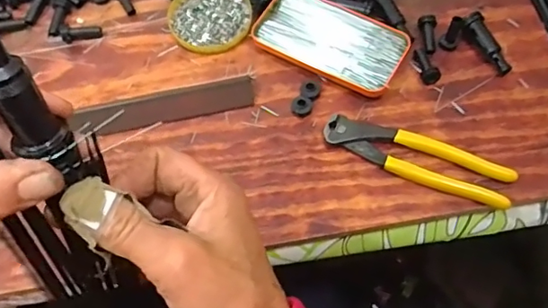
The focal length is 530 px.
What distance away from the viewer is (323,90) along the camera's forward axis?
0.503m

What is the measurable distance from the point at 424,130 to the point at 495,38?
0.437 ft

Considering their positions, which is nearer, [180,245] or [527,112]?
[180,245]

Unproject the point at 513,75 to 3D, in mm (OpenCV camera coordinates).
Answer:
(230, -75, 496)

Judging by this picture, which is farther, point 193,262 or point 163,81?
point 163,81

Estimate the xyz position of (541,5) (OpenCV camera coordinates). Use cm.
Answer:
(27.7, -15.4, 53.2)

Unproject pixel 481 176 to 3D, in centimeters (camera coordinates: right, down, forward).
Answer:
(17.9, 1.9, 44.8)

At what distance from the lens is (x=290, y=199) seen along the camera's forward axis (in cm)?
45.4

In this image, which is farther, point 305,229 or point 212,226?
point 305,229

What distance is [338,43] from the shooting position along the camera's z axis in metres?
0.514

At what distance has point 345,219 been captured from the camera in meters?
0.442

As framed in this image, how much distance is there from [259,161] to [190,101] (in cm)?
9.1

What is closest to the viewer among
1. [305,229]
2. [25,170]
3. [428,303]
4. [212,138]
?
[25,170]

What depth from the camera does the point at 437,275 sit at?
113.8cm

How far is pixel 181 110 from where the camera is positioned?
0.497 meters

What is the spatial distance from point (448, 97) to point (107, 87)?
0.328 metres

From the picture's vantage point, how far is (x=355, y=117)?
1.585 ft

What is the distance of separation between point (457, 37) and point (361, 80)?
111mm

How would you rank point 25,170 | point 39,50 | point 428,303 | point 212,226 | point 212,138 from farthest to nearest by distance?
point 428,303, point 39,50, point 212,138, point 212,226, point 25,170

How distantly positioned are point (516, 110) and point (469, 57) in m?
0.069

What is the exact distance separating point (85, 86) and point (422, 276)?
2.862 feet

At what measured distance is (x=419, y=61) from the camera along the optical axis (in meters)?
0.510

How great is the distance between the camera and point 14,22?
0.555m
